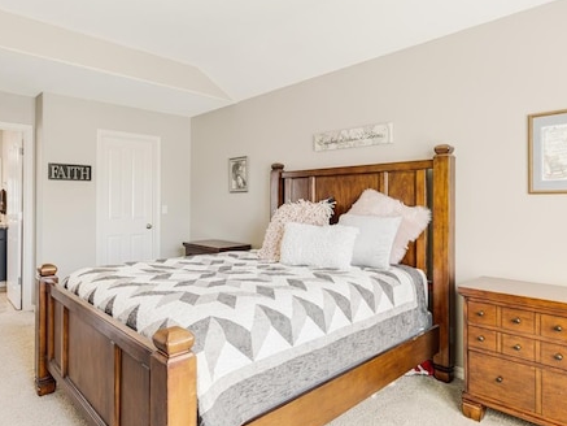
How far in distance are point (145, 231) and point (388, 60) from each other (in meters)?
3.38

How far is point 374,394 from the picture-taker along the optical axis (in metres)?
2.34

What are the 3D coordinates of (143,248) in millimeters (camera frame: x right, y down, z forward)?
(-1794, 451, 4755)

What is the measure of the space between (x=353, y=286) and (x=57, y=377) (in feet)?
5.89

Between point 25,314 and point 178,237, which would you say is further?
point 178,237

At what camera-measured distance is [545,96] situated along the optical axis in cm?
254

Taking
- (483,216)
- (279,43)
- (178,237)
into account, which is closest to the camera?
(483,216)

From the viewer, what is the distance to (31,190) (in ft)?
13.3

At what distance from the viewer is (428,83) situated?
3.01m

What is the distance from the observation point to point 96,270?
2.27m

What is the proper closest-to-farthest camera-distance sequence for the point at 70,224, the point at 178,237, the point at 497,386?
the point at 497,386 → the point at 70,224 → the point at 178,237

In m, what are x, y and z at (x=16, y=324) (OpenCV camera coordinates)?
(-2.70, 1.12, 3.66)

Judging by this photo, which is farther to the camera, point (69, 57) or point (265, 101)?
point (265, 101)

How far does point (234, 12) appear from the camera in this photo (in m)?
2.95

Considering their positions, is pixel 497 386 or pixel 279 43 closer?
pixel 497 386

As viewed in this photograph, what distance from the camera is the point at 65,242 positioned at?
13.2ft

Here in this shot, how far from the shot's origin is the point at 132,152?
461cm

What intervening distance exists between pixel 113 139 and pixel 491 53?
3821 mm

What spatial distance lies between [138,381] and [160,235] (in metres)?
3.64

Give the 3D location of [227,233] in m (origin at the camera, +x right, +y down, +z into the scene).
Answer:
(-0.70, 0.24, 4.68)

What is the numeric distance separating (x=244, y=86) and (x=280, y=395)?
3.36 metres

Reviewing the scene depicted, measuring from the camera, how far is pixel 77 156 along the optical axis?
13.4 feet

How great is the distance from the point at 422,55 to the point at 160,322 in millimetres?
2714
